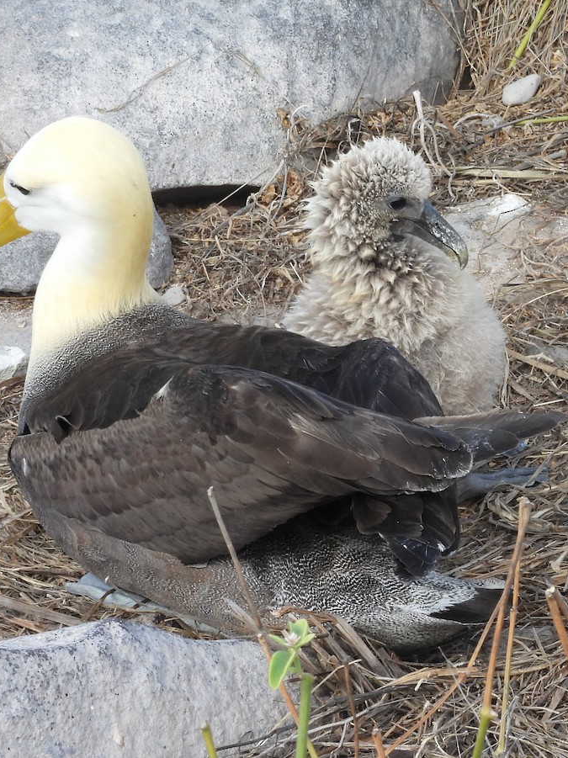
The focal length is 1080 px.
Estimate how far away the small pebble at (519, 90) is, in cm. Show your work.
Opposite edges: (501, 99), (541, 80)
Real size ≈ 23.9 cm
Size in pixels = sqrt((541 - 501)^2 + (99 - 80)^2) = 44 px
Distance = focal length * real size / size in pixels = 1080 * 23.9 / 44 = 586.6 cm
